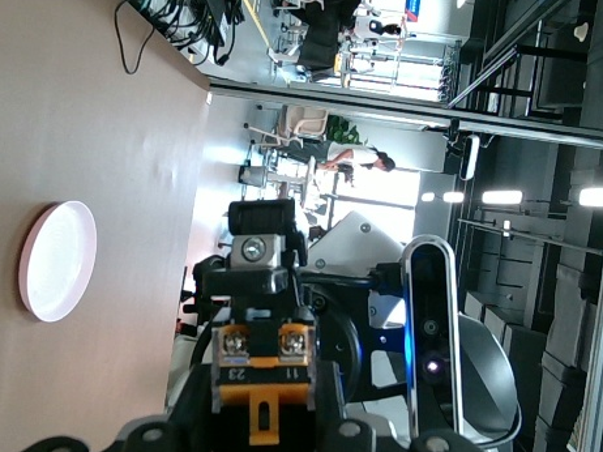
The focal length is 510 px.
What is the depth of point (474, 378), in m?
0.281
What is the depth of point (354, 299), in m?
0.253
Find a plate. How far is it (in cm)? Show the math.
Pixel: (59, 252)
Endpoints: (38, 317), (77, 202)
Apparent size = √((77 − 38)² + (317 − 202)²) = 121 px
Real size ≈ 17.8 cm
Distance from the camera = focal length × real size / apparent size = 510 × 17.8 / 121 = 75.0 cm
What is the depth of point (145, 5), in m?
0.964
